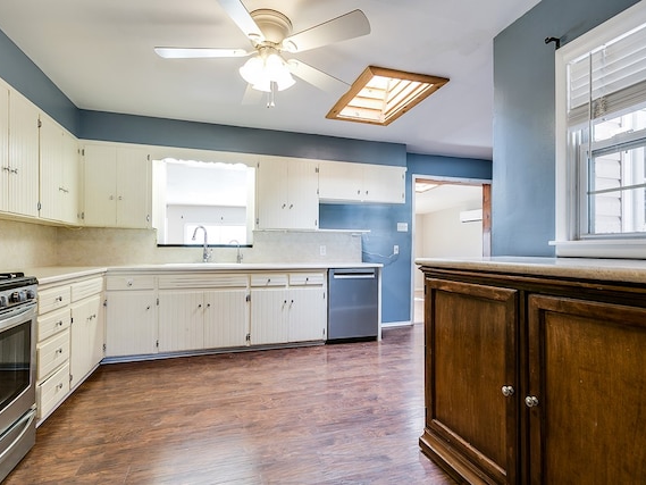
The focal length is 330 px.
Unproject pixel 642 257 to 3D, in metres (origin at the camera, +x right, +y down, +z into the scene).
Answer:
(1.33, 0.06, 1.40)

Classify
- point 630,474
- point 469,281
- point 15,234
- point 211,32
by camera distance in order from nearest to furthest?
1. point 630,474
2. point 469,281
3. point 211,32
4. point 15,234

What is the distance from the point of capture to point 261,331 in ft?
11.2

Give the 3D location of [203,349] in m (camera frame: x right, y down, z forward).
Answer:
(-1.20, 1.07, 3.27)

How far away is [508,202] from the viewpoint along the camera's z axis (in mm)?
2060

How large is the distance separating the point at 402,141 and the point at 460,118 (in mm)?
875

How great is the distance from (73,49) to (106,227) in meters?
1.74

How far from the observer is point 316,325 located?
3.63m

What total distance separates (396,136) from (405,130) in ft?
0.83

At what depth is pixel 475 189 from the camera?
651 centimetres

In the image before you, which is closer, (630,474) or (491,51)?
(630,474)

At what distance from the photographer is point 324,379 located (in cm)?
272

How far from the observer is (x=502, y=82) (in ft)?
6.93

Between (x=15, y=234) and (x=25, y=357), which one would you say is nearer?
(x=25, y=357)

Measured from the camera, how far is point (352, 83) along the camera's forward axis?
277 cm

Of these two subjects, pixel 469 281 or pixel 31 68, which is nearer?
pixel 469 281

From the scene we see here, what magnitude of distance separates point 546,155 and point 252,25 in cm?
172

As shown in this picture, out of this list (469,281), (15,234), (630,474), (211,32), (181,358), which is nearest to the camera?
(630,474)

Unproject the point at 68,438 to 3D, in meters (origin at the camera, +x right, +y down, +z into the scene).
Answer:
(-1.44, 1.11, 1.83)

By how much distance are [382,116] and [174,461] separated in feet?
11.1

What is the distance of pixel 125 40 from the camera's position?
85.5 inches

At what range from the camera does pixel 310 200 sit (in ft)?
12.8

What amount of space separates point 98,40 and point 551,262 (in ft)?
9.58
